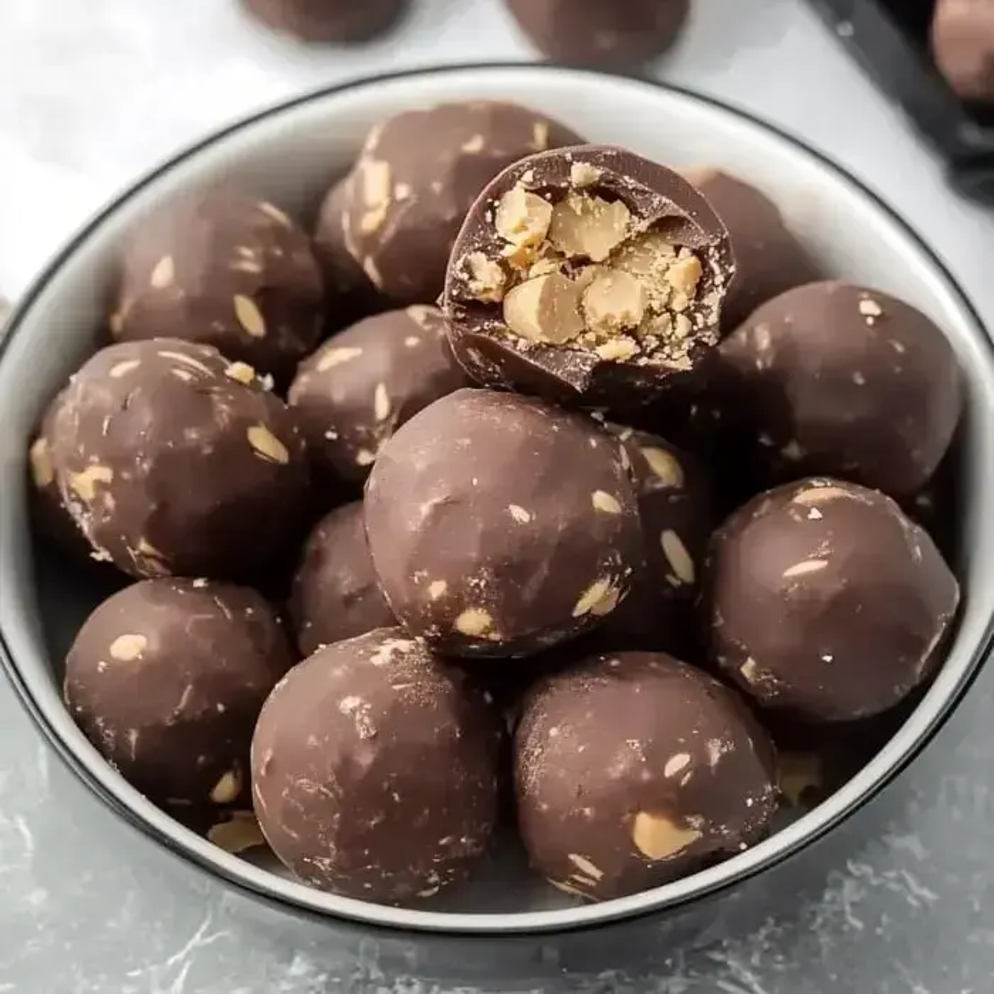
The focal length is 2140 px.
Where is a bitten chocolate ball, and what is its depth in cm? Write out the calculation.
Pixel: (588, 280)
Endpoints: (443, 306), (730, 254)
Apparent size = sqrt((730 - 443)^2 + (306 - 254)^2) = 292 px
Actual size: about 3.4 cm
Distance from the camera = focal length * actual size / apparent size = 2140 * 3.4 / 292 = 24.9 cm
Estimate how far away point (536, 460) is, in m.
0.244
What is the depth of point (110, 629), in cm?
26.1
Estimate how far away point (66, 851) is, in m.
0.286
